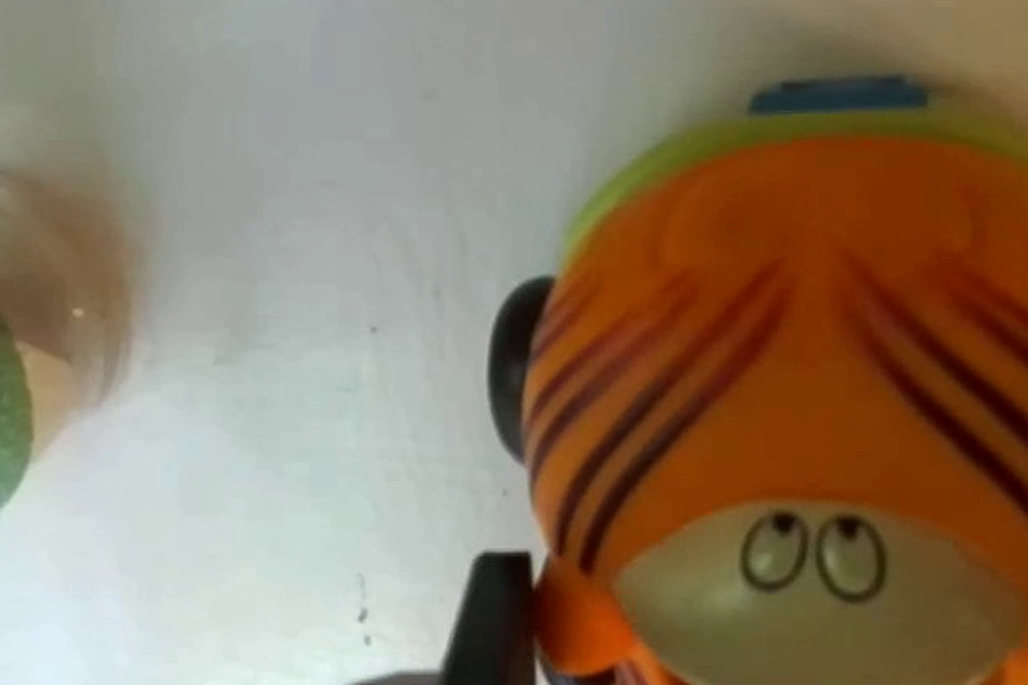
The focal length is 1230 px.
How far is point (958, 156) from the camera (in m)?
0.143
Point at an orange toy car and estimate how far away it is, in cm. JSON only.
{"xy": [851, 390], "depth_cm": 13.3}
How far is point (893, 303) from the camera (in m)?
0.133
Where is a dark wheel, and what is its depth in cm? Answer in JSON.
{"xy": [508, 309], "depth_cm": 17.7}
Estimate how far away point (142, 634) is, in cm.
24.4
